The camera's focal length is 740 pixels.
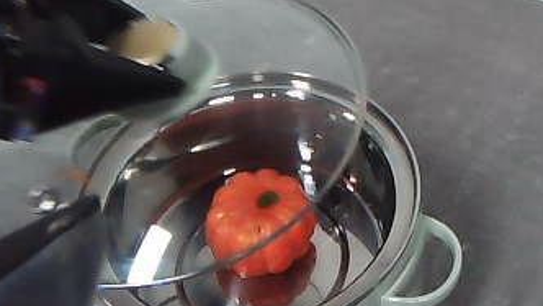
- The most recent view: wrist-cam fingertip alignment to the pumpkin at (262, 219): left: 2.9 in; down: 8.7 in
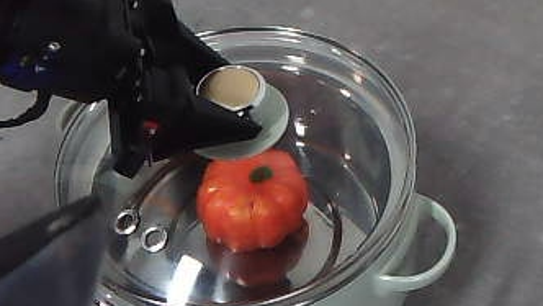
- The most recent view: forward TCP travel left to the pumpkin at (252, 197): 13.6 in
